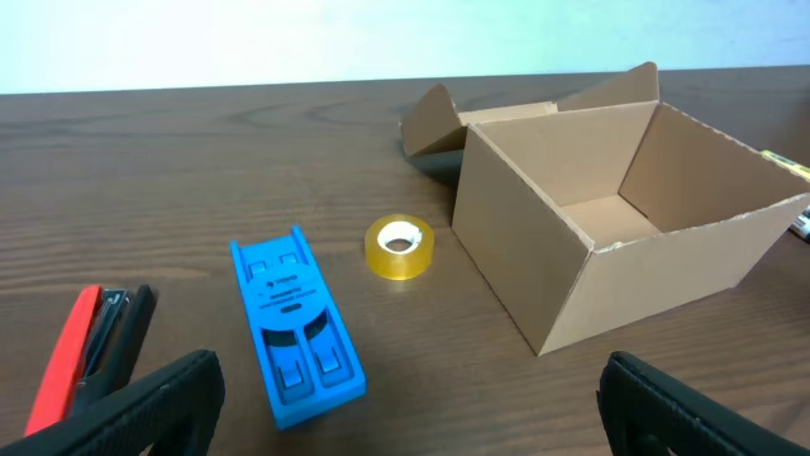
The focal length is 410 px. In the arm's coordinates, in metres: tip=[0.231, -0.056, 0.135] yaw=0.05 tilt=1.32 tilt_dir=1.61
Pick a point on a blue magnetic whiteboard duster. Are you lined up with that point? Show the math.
Blue magnetic whiteboard duster: pixel (313, 375)
Where the gripper would land if lowered vertically: below the picture
Offset right in the picture ~ -0.045 m
Offset up in the picture ~ 0.070 m
Picture right, in the arm's axes = (cos(yaw), sin(yaw)) = (cos(0.05), sin(0.05)) = (0.999, 0.050)
Picture up, in the arm's axes = (-sin(yaw), cos(yaw)) = (-0.050, 0.999)
Move = offset right * picture right + offset up * picture up = -0.045 * (0.999, 0.050) + 0.070 * (-0.050, 0.999) = (-0.048, 0.068) m
New position = tip + move = (0.231, -0.056) + (-0.048, 0.068) = (0.183, 0.012) m
Distance to move = sqrt((-0.048)**2 + 0.068**2) = 0.083 m
Lined up (within 0.02 m)? 0.083 >= 0.02, so no
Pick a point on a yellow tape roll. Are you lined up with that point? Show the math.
Yellow tape roll: pixel (395, 265)
Where the gripper would land if lowered vertically: below the picture
Offset right in the picture ~ -0.001 m
Offset up in the picture ~ 0.166 m
Picture right, in the arm's axes = (cos(yaw), sin(yaw)) = (cos(0.05), sin(0.05)) = (0.999, 0.050)
Picture up, in the arm's axes = (-sin(yaw), cos(yaw)) = (-0.050, 0.999)
Move = offset right * picture right + offset up * picture up = -0.001 * (0.999, 0.050) + 0.166 * (-0.050, 0.999) = (-0.009, 0.166) m
New position = tip + move = (0.231, -0.056) + (-0.009, 0.166) = (0.222, 0.110) m
Distance to move = sqrt((-0.009)**2 + 0.166**2) = 0.166 m
Lined up (within 0.02 m)? 0.166 >= 0.02, so no
